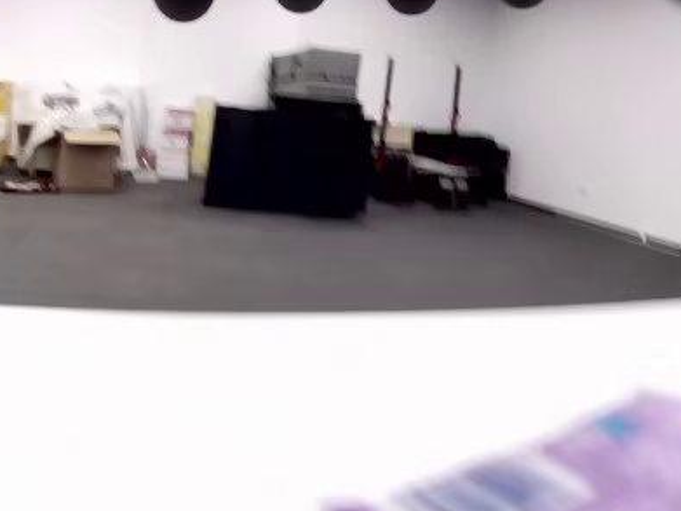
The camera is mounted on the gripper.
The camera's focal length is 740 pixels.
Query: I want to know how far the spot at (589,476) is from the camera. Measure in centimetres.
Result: 12.8 centimetres
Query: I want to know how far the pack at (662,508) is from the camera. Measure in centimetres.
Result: 11.6 centimetres
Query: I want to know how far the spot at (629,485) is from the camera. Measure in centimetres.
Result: 12.4 centimetres
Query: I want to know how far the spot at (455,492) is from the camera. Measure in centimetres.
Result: 12.1 centimetres
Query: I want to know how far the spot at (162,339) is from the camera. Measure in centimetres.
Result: 40.7 centimetres
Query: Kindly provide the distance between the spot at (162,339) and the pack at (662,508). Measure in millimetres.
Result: 331 millimetres
